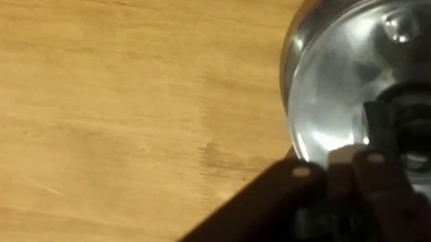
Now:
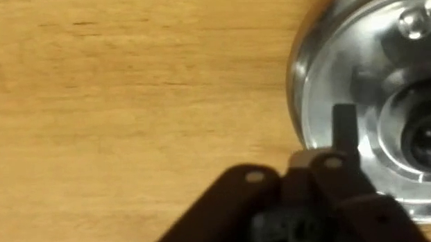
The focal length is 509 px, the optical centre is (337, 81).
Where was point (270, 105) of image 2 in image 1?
[218, 38]
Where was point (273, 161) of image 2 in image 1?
[217, 94]
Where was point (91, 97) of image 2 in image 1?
[41, 7]
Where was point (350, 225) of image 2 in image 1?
on the gripper
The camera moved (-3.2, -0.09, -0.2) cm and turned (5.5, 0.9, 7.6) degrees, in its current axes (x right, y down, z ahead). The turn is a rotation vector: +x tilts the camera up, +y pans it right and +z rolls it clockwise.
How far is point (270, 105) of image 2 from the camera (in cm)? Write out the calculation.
In image 1: (218, 38)
Lens distortion: small
With the camera's turn undone = (218, 38) rotated by (-5.5, -0.9, -7.6) degrees = (208, 103)
Disparity in x = 208 − 270 = -62 px
Pixels from centre = 208 − 337 = -129 px
Depth = (focal length × move right − pixels from centre × move ahead) ÷ disparity = (509 × (-3.2) − (-129) × (-0.2)) ÷ (-62) = (-1628.8 − 25.8) ÷ (-62) = -1654.6 ÷ (-62) = 26.7 cm
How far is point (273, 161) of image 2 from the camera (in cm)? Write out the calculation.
In image 1: (217, 94)
Lens distortion: small
With the camera's turn undone = (217, 94) rotated by (-5.5, -0.9, -7.6) degrees = (214, 160)
Disparity in x = 214 − 273 = -59 px
Pixels from centre = 214 − 337 = -123 px
Depth = (focal length × move right − pixels from centre × move ahead) ÷ disparity = (509 × (-3.2) − (-123) × (-0.2)) ÷ (-59) = (-1628.8 − 24.6) ÷ (-59) = -1653.4 ÷ (-59) = 28.0 cm
